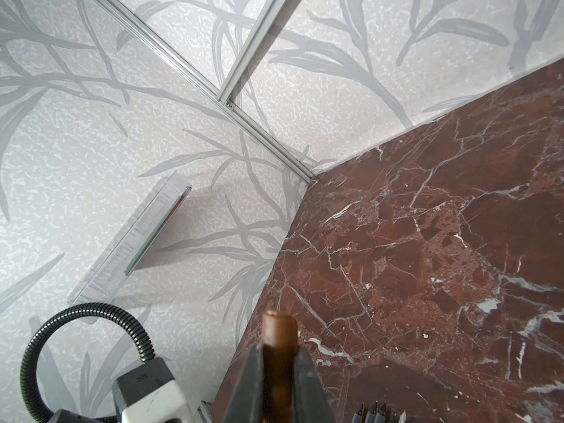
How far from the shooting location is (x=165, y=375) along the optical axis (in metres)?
0.155

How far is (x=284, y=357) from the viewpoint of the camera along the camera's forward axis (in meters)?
0.085

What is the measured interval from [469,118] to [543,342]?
36.2cm

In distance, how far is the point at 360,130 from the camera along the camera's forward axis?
70.5 cm

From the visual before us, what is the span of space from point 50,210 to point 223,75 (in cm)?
55.1

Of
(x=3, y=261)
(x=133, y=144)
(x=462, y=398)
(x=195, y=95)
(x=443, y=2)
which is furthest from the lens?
(x=195, y=95)

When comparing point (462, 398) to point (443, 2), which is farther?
point (443, 2)

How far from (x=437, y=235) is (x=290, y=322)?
383mm

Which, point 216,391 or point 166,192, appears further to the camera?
point 216,391

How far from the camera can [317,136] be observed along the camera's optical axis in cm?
79.5

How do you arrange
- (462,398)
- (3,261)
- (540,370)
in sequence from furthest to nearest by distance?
1. (3,261)
2. (462,398)
3. (540,370)

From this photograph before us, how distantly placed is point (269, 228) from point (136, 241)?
0.408 m

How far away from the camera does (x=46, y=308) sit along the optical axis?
0.548 metres

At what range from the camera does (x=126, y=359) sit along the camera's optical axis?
1.994ft

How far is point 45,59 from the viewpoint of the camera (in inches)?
24.11

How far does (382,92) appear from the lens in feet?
1.957

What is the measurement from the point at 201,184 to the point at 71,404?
1.857ft

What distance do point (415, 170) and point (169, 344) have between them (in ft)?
2.316

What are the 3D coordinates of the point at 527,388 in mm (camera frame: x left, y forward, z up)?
(-222, 238, -150)

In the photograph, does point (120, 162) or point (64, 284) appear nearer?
point (64, 284)

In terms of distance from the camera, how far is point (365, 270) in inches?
18.47

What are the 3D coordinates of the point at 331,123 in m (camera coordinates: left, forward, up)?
(-0.138, 0.729, 0.235)

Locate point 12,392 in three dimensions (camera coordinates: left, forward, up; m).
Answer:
(0.554, 0.503, -0.348)
